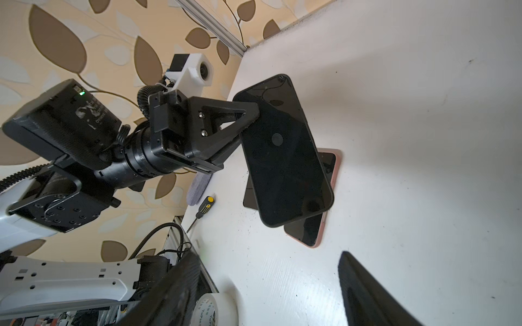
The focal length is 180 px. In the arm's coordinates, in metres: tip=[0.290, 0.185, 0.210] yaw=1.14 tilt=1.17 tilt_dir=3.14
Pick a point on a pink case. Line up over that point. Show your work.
Pink case: at (336, 152)
Going straight down, the gripper lands at: (382, 266)
Error right in the picture ≈ -0.023 m
Error up in the picture ≈ 0.161 m
Picture right, in the arm's axes = (cos(yaw), sin(yaw)) = (cos(1.14), sin(1.14)) = (0.418, 0.909)
Picture up, in the arm's axes = (-sin(yaw), cos(yaw)) = (-0.909, 0.418)
Move = error right × picture right + error up × picture up = -0.023 × (0.418, 0.909) + 0.161 × (-0.909, 0.418) = (-0.156, 0.046) m
New position = tip + move = (0.290, 0.185) + (-0.156, 0.046) = (0.134, 0.231) m
Distance to move = √((-0.156)² + 0.046²) = 0.163 m
Lined up before moving (within 0.02 m)? 0.163 ≥ 0.02, so no
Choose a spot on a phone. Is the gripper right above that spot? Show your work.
Phone: at (292, 188)
Going straight down, the gripper lands at: (382, 266)
Error right in the picture ≈ -0.023 m
Error up in the picture ≈ 0.061 m
Picture right, in the arm's axes = (cos(yaw), sin(yaw)) = (cos(1.14), sin(1.14)) = (0.418, 0.909)
Picture up, in the arm's axes = (-sin(yaw), cos(yaw)) = (-0.909, 0.418)
Move = error right × picture right + error up × picture up = -0.023 × (0.418, 0.909) + 0.061 × (-0.909, 0.418) = (-0.065, 0.005) m
New position = tip + move = (0.290, 0.185) + (-0.065, 0.005) = (0.225, 0.190) m
Distance to move = √((-0.065)² + 0.005²) = 0.065 m
Lined up (within 0.02 m)? 0.065 ≥ 0.02, so no
